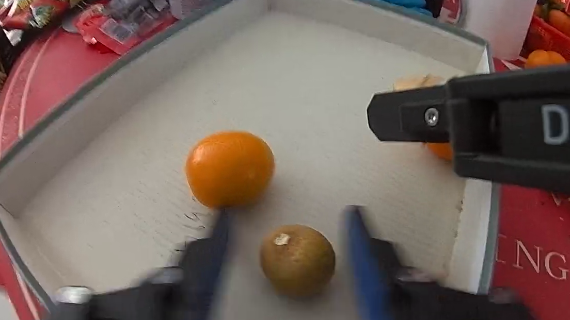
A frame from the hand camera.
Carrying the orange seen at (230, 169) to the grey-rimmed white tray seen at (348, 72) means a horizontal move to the right in the frame.
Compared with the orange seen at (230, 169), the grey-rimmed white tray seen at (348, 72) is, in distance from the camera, farther.
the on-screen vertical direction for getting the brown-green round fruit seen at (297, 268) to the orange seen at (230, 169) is up
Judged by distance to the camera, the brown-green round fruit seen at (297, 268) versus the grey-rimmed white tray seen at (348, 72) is closer.
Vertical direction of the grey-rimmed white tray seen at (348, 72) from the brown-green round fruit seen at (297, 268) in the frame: up
